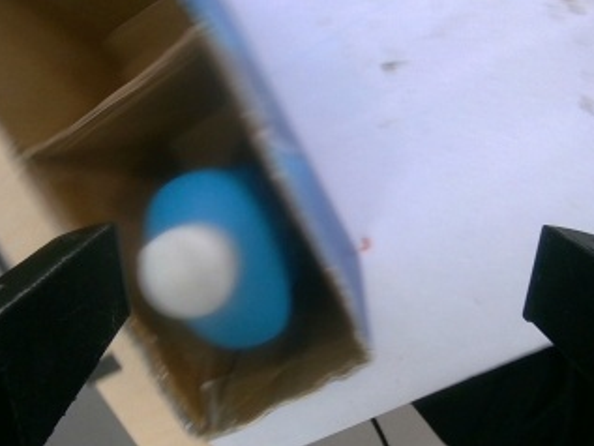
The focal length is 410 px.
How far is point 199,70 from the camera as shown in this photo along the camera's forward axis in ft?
0.600

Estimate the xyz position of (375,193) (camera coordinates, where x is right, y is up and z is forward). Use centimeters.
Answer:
(6.1, 2.3, 31.9)

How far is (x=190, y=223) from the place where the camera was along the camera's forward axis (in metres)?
0.146

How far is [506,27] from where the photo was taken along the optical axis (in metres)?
0.289

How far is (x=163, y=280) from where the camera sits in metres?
0.137

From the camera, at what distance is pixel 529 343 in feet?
1.100

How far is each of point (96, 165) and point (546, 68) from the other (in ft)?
1.005

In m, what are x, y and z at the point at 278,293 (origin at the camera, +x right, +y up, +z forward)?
(-0.008, -0.030, 0.174)

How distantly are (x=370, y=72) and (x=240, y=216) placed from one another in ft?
0.632

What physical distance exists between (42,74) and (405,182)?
0.813 ft

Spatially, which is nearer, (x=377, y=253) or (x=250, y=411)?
(x=250, y=411)

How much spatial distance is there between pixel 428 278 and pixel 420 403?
23.5cm

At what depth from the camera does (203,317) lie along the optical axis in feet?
0.477

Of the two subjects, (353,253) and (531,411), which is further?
(531,411)

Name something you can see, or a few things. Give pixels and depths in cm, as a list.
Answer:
- blue bottle (229, 267): 14.3 cm
- box (120, 102): 16.0 cm

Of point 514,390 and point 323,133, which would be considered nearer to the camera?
point 323,133

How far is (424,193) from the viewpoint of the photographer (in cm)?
31.7

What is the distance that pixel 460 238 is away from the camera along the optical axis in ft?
1.055
